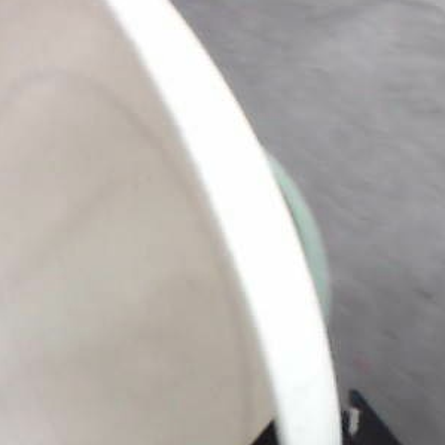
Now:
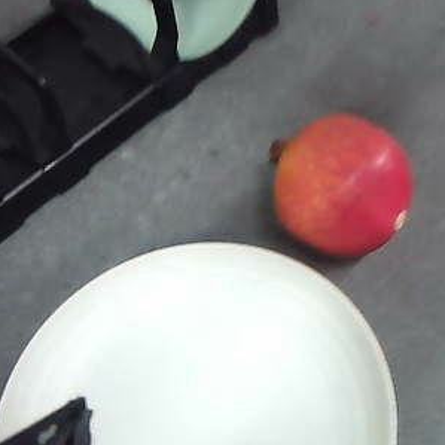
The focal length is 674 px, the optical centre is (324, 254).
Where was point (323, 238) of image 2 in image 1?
out of view
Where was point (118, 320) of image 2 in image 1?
out of view
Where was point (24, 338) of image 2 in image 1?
out of view
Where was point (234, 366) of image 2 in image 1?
out of view
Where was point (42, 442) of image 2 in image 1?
on the gripper
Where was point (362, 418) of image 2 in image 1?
out of view
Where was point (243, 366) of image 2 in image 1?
out of view
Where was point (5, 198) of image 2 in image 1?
out of view
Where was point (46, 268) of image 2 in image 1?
out of view
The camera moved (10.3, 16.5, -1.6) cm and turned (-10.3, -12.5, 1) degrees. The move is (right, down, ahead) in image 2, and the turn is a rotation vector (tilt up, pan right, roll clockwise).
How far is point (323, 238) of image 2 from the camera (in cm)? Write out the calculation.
Same point in image 1: out of view, so can't triangulate
Estimated depth ≈ 37.8 cm
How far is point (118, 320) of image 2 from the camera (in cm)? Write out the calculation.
Same point in image 1: out of view, so can't triangulate
Estimated depth ≈ 38.8 cm
